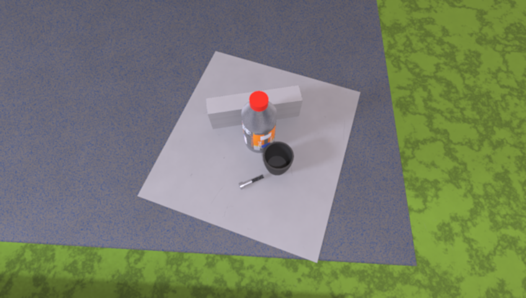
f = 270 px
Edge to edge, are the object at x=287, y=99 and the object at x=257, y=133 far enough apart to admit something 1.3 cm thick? No.
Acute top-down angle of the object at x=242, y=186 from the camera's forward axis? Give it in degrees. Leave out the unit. 64
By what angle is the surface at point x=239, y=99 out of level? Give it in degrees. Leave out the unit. 0
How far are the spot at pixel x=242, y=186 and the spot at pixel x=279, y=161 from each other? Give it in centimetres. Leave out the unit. 8.8
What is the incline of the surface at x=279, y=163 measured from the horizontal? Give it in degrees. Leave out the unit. 0
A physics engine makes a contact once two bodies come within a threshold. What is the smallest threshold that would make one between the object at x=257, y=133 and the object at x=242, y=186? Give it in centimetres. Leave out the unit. 4.7
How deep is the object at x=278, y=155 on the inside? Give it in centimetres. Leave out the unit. 4.8
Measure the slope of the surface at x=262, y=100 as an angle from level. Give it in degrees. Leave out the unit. 0
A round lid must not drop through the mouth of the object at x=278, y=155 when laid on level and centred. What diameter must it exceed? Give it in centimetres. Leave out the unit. 4.9
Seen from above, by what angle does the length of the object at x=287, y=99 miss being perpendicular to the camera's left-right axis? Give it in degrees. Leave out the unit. 80
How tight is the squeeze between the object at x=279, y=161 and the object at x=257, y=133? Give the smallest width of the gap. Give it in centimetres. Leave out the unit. 0.8
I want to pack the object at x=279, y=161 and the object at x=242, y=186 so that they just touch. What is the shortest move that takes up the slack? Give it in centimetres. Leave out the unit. 1.2
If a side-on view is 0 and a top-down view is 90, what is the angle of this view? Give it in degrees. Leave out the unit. 67
